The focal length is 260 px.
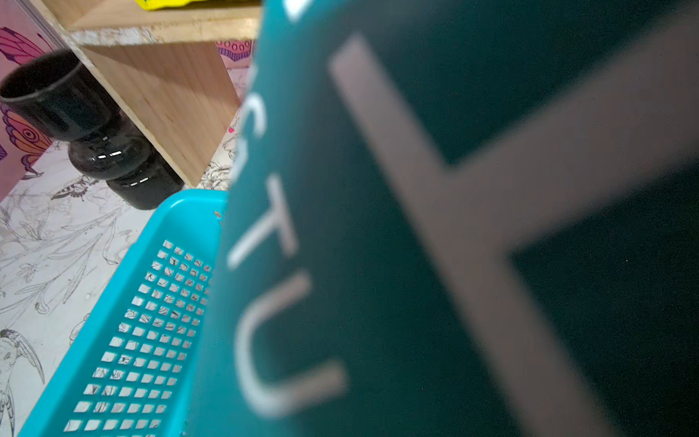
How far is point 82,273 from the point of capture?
33.7cm

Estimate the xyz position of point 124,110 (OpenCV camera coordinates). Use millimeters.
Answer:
(-260, -116, 288)

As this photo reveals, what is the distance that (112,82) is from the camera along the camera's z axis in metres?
0.261

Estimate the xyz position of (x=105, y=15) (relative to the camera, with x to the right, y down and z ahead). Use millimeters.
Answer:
(-221, -172, 224)

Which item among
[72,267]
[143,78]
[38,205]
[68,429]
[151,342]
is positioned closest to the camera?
[68,429]

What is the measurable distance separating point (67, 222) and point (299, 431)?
534 mm

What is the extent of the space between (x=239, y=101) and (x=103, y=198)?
276mm

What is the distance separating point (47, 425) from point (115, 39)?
28.2cm

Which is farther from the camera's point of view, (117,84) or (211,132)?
(211,132)

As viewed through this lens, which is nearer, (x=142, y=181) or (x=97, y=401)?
(x=97, y=401)

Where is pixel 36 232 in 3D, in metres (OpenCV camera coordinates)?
(-0.486, 0.021, 0.376)

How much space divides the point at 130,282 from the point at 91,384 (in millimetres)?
74

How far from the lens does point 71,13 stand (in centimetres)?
21.9

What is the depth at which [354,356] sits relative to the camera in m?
0.056

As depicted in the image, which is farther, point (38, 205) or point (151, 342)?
point (38, 205)

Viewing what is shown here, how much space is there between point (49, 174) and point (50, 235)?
148 millimetres

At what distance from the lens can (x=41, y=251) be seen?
358 mm

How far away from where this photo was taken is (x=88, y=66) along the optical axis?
24.5cm

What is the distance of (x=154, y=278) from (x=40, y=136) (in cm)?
59.9

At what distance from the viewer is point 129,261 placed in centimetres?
22.1

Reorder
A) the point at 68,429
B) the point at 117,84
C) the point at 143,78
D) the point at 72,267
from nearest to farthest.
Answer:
1. the point at 68,429
2. the point at 117,84
3. the point at 143,78
4. the point at 72,267

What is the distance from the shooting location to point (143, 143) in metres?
0.324

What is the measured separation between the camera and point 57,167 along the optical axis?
1.468ft
